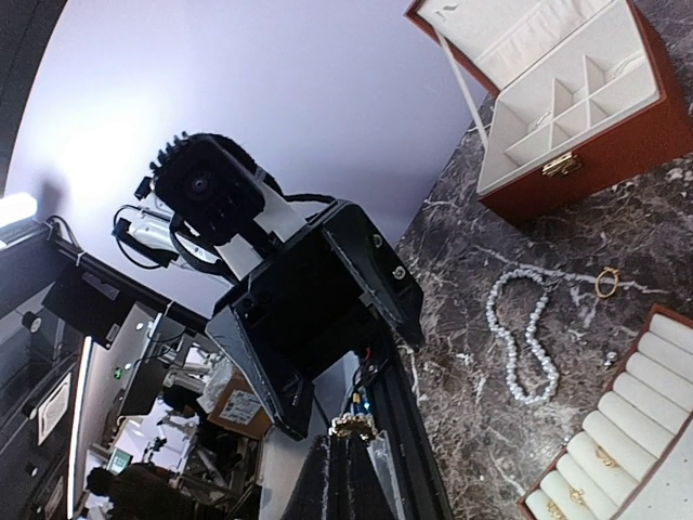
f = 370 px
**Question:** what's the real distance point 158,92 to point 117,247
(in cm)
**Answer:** Roughly 36.7 cm in a straight line.

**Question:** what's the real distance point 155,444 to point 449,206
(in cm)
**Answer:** Roughly 359.3 cm in a straight line.

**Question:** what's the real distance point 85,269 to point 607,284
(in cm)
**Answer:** Roughly 99.2 cm in a straight line.

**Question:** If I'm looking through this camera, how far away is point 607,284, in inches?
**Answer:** Depth: 9.2 in.

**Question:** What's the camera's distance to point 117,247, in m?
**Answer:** The camera is 0.768 m from point 117,247.

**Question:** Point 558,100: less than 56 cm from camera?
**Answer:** Yes.

